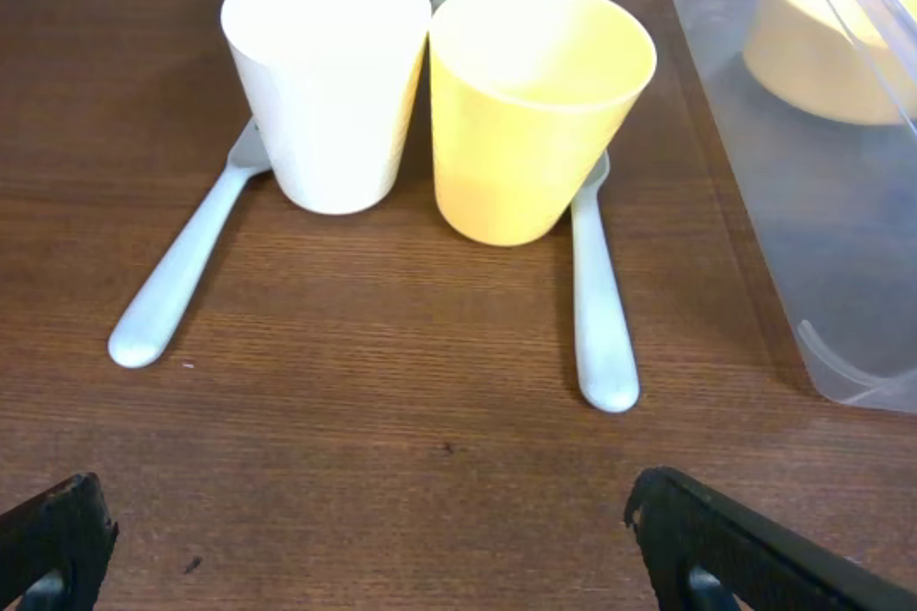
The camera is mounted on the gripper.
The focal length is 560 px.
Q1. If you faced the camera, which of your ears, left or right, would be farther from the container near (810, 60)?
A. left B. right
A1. B

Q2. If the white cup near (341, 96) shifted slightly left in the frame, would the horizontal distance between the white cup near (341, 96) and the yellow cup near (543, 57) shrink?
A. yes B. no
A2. B

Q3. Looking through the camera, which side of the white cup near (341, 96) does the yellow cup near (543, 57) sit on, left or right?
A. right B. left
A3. A

